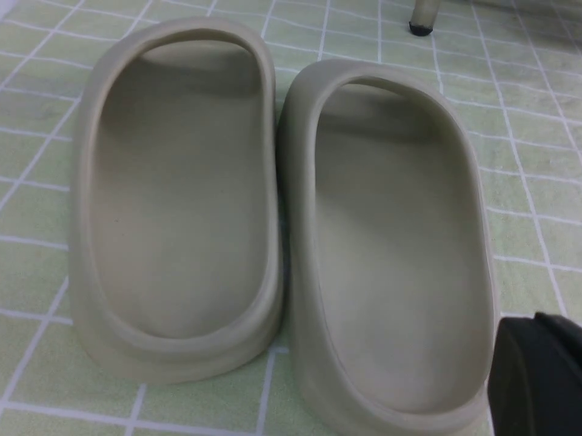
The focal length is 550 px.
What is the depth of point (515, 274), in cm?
29.4
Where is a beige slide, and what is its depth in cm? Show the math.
Pixel: (174, 244)
Endpoints: (71, 203), (276, 198)
Span in pixels = sqrt((276 - 71)^2 + (203 - 198)^2) = 205 px
Physical span ≈ 8.8 cm
Distance = focal length * physical span / span in pixels = 550 * 8.8 / 205 = 23.6 cm
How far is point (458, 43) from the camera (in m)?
0.487
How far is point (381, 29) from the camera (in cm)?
48.3
